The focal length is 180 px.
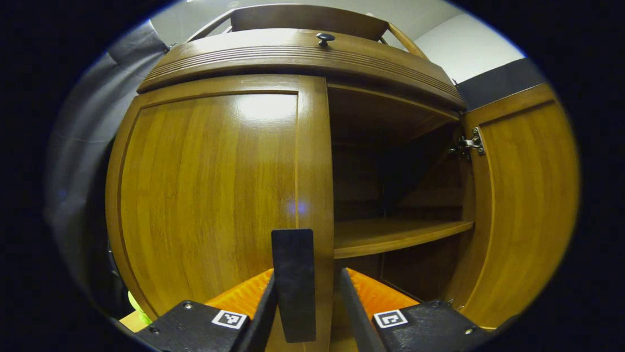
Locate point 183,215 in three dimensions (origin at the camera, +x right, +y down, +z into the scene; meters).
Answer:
(-0.117, 0.038, 0.129)

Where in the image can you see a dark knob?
(324,38)

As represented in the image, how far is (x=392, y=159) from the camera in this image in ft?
1.65

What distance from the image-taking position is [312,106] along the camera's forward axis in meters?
0.17

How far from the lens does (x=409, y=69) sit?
8.32 inches

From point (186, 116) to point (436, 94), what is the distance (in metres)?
0.34

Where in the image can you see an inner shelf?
[396, 233]

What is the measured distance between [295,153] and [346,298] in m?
0.14

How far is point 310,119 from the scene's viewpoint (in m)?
0.17

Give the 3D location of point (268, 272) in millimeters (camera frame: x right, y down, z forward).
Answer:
(-35, 86, 120)

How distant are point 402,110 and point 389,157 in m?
0.29

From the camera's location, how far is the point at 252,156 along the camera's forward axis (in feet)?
0.50

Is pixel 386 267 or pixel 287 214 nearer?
pixel 287 214

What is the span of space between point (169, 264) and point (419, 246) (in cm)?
50.5

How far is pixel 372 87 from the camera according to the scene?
0.20 metres

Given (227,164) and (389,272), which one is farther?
(389,272)

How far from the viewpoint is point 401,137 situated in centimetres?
39.4

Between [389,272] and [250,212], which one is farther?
[389,272]

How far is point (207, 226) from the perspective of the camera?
132 millimetres
